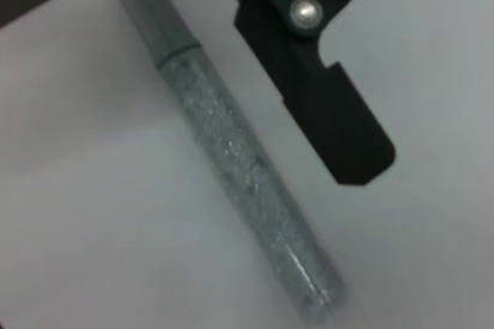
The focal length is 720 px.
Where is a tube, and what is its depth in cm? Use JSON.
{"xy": [230, 159], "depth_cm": 19.1}
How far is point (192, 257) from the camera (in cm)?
19.8
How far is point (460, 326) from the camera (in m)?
0.198
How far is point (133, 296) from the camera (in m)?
0.196
